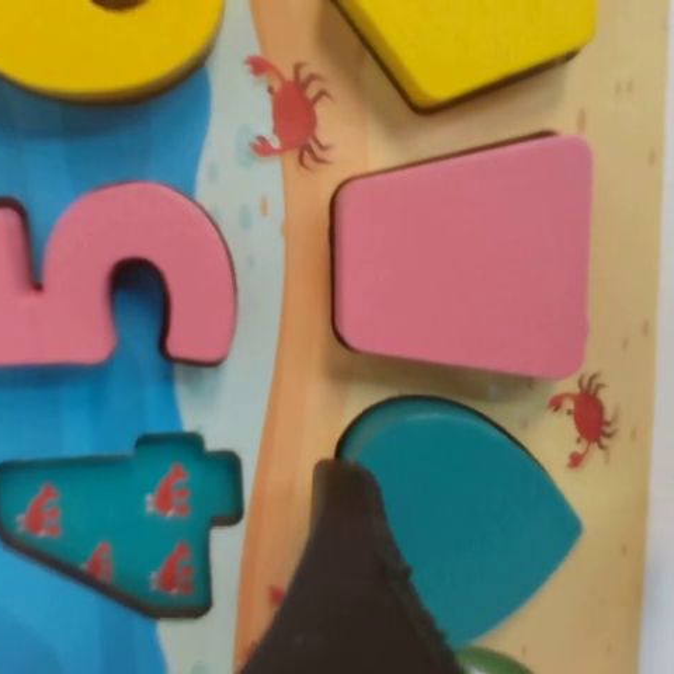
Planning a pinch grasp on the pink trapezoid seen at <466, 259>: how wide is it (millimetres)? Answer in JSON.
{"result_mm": 33}
